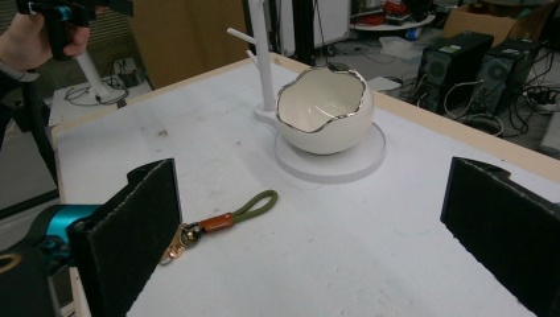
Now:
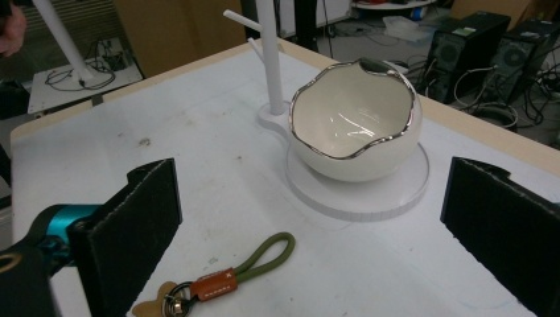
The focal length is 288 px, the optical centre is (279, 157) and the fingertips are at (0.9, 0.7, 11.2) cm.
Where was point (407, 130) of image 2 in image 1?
[359, 110]
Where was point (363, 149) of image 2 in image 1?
[327, 124]
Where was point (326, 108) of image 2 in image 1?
[306, 102]
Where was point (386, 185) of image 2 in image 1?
[350, 156]
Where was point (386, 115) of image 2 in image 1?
[349, 105]
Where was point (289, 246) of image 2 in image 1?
[273, 199]
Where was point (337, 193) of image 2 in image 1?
[312, 163]
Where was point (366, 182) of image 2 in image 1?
[335, 154]
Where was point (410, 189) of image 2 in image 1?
[367, 159]
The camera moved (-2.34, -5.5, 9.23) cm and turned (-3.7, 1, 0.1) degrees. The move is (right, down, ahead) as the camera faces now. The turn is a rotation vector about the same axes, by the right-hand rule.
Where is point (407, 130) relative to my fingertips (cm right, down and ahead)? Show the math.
Match in image 1: (359, 110)
Lens distortion: small
With the camera's turn undone = (359, 110) rotated by (3.7, -1, -0.1) degrees = (354, 91)
Disparity in x = 354 - 407 = -53 px
Pixels from centre = 354 - 279 = 75 px
Depth = (focal length * move right - pixels from centre * move ahead) / disparity = (288 * (-2.34) - 75 * 9.23) / (-53) = (-673.92 - 692.25) / (-53) = -1366.17 / (-53) = 25.8 cm
Right of the camera = (x - centre x) * depth / focal length = (407 - 279) * 25.8 / 288 = 11.5 cm
Down from the camera = (y - centre y) * depth / focal length = (130 - 157) * 25.8 / 288 = -2.4 cm
Offset = (right, down, depth) - fingertips = (11.5, -2.4, 25.8) - (0.9, 0.7, 11.2) = (10.6, -3.1, 14.6) cm
Is that point where the fingertips would close? no
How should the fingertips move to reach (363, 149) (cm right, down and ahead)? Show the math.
Match in image 1: (327, 124)
Lens distortion: small
With the camera's turn undone = (327, 124) rotated by (3.7, -1, -0.1) degrees = (322, 105)
Disparity in y = 105 - 149 = -44 px
Pixels from centre = 105 - 157 = -52 px
Depth = (focal length * move down - pixels from centre * move ahead) / disparity = (288 * (-5.5) - (-52) * 9.23) / (-44) = (-1584 - (-479.96)) / (-44) = -1104.04 / (-44) = 25.1 cm
Right of the camera = (x - centre x) * depth / focal length = (363 - 279) * 25.1 / 288 = 7.3 cm
Down from the camera = (y - centre y) * depth / focal length = (149 - 157) * 25.1 / 288 = -0.7 cm
Offset = (right, down, depth) - fingertips = (7.3, -0.7, 25.1) - (0.9, 0.7, 11.2) = (6.4, -1.4, 13.9) cm
Is that point where the fingertips would close? no
